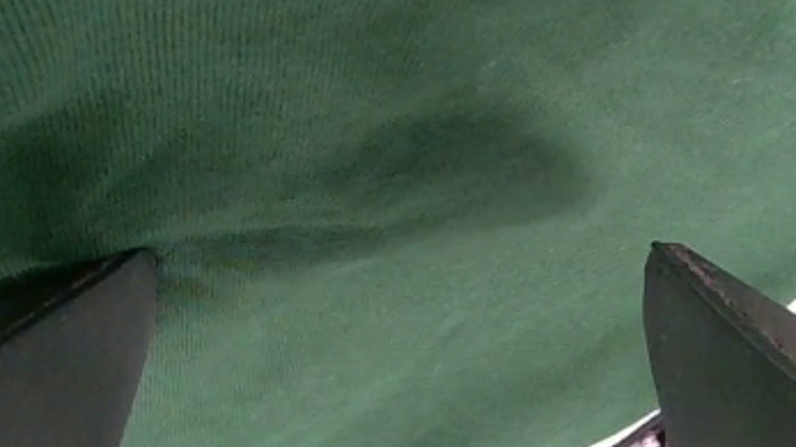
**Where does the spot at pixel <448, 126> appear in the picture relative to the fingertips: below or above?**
Above

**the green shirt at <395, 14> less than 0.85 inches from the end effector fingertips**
No

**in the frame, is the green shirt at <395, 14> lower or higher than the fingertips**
Higher

